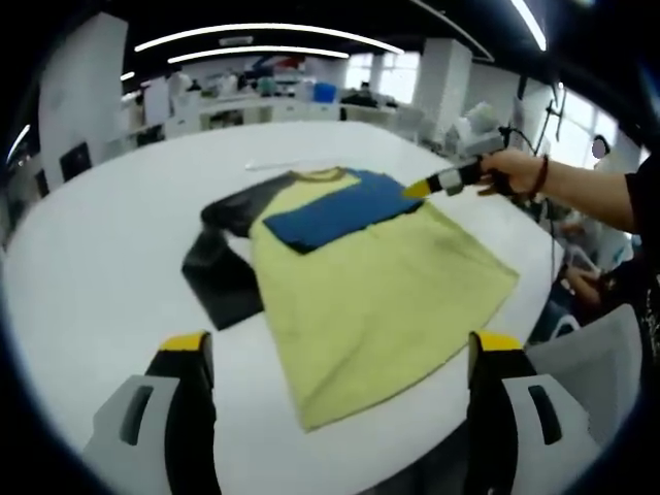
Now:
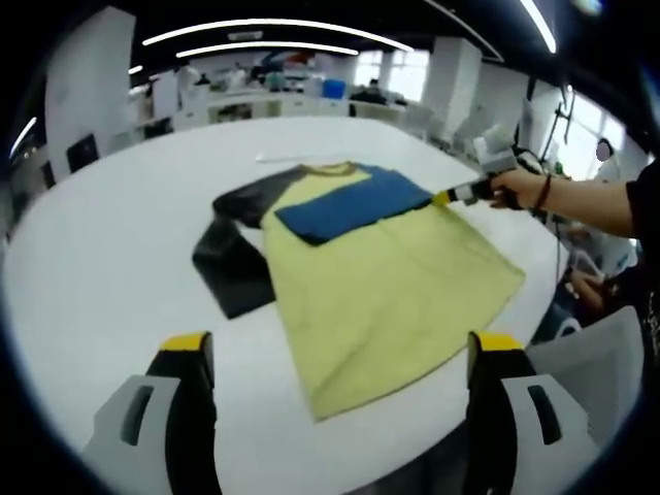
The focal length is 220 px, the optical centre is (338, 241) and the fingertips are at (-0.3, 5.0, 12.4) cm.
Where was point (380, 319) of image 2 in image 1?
[370, 325]
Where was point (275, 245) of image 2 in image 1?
[264, 255]
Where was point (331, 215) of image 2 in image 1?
[320, 221]
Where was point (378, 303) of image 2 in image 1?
[369, 310]
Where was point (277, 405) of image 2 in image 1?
[269, 415]
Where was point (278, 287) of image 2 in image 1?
[266, 297]
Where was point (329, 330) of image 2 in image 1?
[319, 339]
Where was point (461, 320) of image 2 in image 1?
[455, 323]
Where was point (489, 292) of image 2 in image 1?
[482, 294]
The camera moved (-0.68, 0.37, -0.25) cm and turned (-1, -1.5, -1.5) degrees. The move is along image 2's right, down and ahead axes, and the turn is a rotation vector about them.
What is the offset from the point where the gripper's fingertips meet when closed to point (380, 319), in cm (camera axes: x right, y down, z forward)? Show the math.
Match in image 1: (370, 325)
Lens distortion: small
With the camera's turn undone = (370, 325) rotated by (1, 1.5, 1.5) degrees = (374, 322)
Shift in x = 374 - 380 = -6 px, too small to triangulate
Estimated depth ≈ 20.5 cm
Right of the camera ≈ 4.1 cm
Down from the camera ≈ 7.6 cm
Offset = (right, down, depth) - fingertips = (4.1, 7.6, 20.5) - (-0.3, 5.0, 12.4) = (4.4, 2.6, 8.1) cm
Would the fingertips close on that exact spot? no
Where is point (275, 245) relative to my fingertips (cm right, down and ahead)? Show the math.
Match in image 1: (264, 255)
Lens distortion: small
With the camera's turn undone = (264, 255) rotated by (1, 1.5, 1.5) degrees = (270, 249)
Shift in x = 270 - 275 = -5 px, too small to triangulate
Estimated depth ≈ 26.1 cm
Right of the camera = (x - centre x) * depth / focal length = (275 - 338) * 26.1 / 220 = -7.5 cm
Down from the camera = (y - centre y) * depth / focal length = (245 - 241) * 26.1 / 220 = 0.5 cm
Offset = (right, down, depth) - fingertips = (-7.5, 0.5, 26.1) - (-0.3, 5.0, 12.4) = (-7.2, -4.5, 13.7) cm
Would the fingertips close on that exact spot? no
